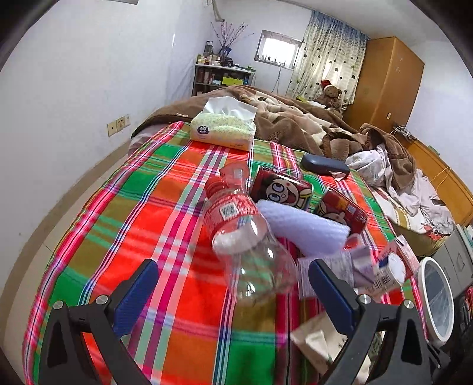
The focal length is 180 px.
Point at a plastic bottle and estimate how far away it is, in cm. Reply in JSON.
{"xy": [260, 269], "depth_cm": 13.4}
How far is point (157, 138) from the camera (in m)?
0.350
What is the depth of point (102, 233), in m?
0.170
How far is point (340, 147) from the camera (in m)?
0.564
